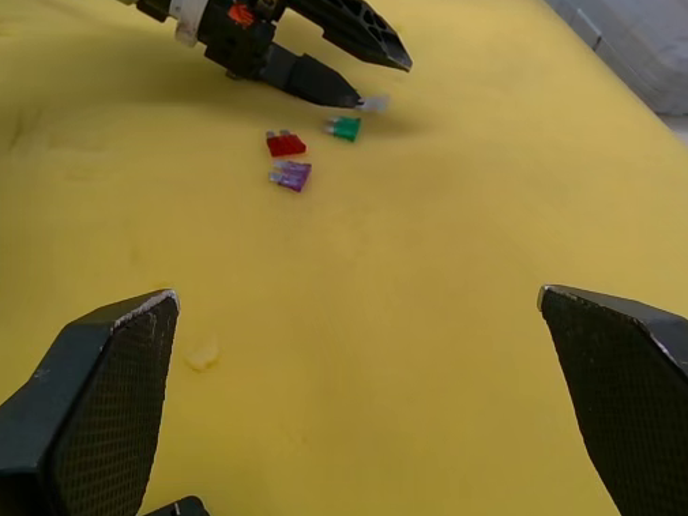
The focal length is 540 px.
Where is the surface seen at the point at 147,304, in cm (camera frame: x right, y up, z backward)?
(-3.3, -0.8, -9.0)

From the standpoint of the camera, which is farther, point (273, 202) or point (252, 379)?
point (273, 202)

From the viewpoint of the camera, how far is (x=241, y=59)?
0.966 ft

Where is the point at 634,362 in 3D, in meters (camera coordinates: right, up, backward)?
(0.041, -0.015, -0.078)

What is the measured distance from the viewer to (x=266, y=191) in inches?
10.31

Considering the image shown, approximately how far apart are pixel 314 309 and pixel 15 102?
0.192 metres

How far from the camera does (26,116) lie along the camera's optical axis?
26.1 cm

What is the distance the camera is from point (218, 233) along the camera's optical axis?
23.8 cm

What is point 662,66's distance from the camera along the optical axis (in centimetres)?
42.6

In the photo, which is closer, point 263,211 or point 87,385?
point 87,385

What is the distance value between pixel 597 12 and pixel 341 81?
29.2cm

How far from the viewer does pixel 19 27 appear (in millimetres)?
307

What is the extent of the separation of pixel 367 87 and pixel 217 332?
7.83 inches

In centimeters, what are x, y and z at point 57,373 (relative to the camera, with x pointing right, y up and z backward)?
(-3.6, -1.5, -6.5)

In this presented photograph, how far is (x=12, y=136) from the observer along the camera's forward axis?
25.1 centimetres

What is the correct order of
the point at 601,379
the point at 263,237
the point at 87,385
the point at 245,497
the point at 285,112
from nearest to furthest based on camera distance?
the point at 87,385 → the point at 601,379 → the point at 245,497 → the point at 263,237 → the point at 285,112

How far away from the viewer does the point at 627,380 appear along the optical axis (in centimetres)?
8.0

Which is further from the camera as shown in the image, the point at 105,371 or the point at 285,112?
the point at 285,112

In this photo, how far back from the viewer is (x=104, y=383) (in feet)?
0.224

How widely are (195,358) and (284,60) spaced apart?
0.636 ft

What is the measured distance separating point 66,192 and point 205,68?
4.85 inches

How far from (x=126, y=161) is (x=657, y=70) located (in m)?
0.403

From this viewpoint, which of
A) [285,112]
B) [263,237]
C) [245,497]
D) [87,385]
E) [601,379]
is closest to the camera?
[87,385]
